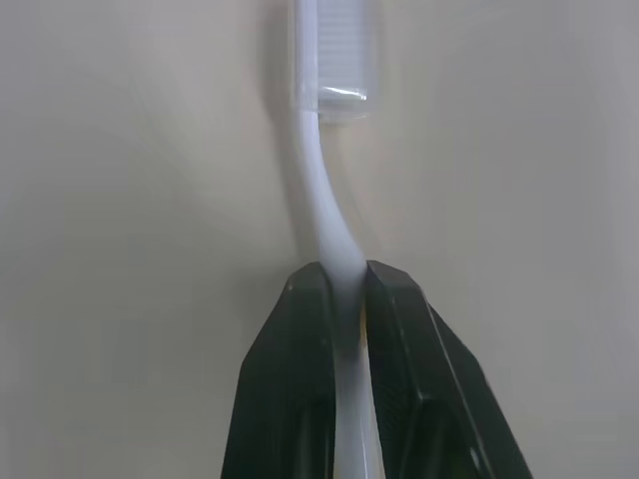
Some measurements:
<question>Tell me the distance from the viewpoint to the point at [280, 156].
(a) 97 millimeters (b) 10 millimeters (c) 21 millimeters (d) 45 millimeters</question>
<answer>(a) 97 millimeters</answer>
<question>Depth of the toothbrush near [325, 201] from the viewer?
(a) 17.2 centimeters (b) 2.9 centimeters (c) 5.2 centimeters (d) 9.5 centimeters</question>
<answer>(d) 9.5 centimeters</answer>
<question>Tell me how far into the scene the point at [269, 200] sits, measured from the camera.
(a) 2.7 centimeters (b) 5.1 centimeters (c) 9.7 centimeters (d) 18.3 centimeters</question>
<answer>(c) 9.7 centimeters</answer>
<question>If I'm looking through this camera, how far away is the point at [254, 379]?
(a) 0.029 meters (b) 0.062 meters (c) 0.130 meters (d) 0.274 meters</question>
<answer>(b) 0.062 meters</answer>
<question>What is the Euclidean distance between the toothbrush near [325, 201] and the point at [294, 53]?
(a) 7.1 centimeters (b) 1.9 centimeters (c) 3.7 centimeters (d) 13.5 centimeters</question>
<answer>(c) 3.7 centimeters</answer>
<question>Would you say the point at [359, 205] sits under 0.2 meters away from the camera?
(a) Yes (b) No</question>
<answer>(a) Yes</answer>
